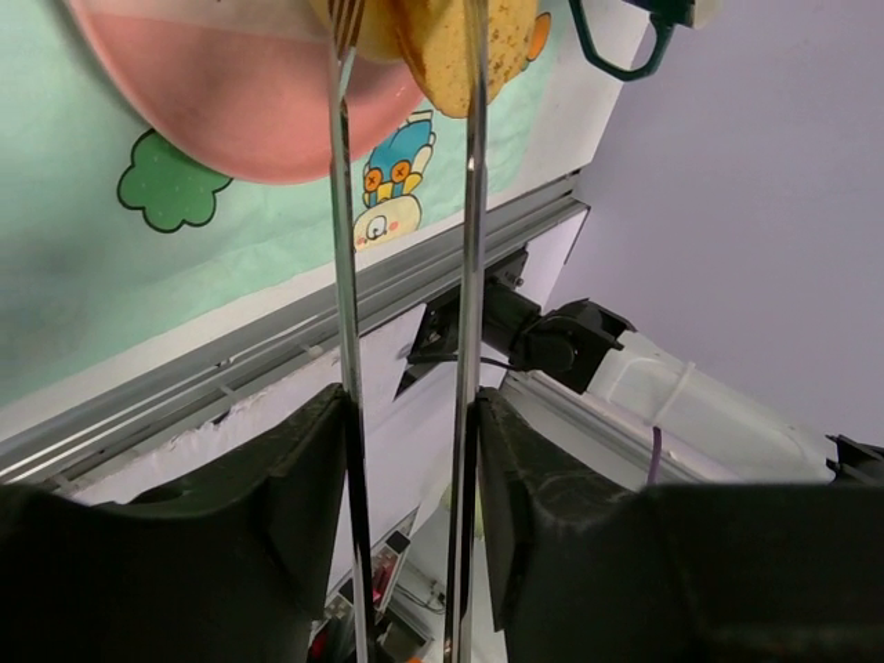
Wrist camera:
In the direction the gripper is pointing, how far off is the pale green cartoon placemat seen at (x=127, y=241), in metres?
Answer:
Looks like 0.077m.
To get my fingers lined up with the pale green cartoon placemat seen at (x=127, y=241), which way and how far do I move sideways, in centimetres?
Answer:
That's 11.2cm left.
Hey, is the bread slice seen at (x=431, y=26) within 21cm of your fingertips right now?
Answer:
Yep.
